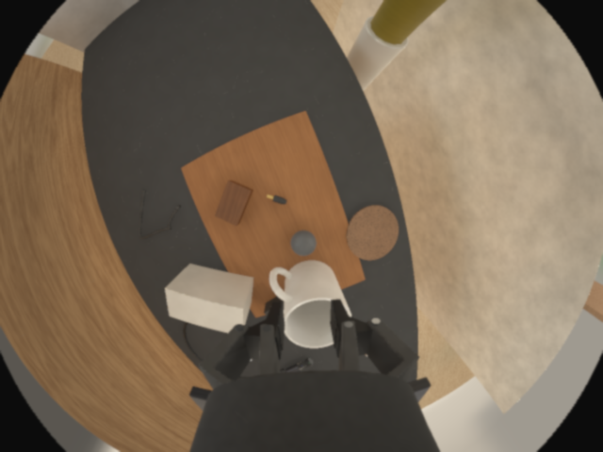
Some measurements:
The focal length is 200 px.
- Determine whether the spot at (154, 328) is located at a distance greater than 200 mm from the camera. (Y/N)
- Y
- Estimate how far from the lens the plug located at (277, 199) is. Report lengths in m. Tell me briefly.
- From where the picture was taken, the plug located at (277, 199) is about 0.304 m away.
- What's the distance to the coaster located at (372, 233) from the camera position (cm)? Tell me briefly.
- From the viewpoint of this photo, the coaster located at (372, 233) is 33.2 cm away.
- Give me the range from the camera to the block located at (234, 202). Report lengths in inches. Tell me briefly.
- From the lens, the block located at (234, 202) is about 11.5 in away.
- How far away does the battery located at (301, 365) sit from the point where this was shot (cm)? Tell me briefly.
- In this image, the depth of the battery located at (301, 365) is roughly 39.3 cm.
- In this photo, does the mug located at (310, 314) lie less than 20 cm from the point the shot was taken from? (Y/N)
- N
